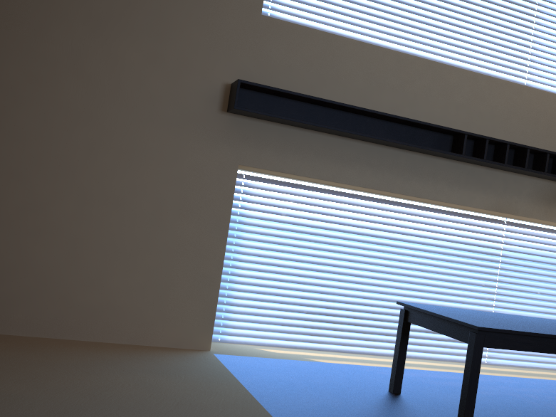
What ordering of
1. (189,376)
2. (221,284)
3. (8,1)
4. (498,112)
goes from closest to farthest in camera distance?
1. (189,376)
2. (8,1)
3. (221,284)
4. (498,112)

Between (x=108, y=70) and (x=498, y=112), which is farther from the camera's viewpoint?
(x=498, y=112)

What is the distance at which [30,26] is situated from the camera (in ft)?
13.9

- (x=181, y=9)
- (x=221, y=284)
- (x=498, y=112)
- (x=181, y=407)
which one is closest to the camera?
(x=181, y=407)

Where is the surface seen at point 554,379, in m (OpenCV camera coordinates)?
(2.48, 1.53, 5.59)

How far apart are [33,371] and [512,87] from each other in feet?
14.4

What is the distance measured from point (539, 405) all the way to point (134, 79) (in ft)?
12.1

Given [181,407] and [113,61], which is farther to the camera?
[113,61]

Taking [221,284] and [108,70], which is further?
[221,284]

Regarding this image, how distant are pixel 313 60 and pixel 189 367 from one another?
8.09 ft

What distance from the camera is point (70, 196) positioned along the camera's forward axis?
4.34 meters

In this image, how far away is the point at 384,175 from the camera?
510 cm

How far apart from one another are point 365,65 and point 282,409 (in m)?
2.83

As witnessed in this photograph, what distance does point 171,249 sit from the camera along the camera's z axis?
4.56 m

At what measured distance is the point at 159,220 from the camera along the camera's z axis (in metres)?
4.53

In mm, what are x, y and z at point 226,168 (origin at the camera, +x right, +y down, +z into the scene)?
(-379, -297, 4682)

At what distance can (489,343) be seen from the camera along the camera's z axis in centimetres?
348

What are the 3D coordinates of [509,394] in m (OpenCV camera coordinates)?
(1.73, 1.39, 4.67)

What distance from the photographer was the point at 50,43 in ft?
14.0

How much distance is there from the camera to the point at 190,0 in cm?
458

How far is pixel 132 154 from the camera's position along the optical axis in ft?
14.7

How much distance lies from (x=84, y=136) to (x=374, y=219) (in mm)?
2506

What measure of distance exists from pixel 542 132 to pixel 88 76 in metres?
3.86
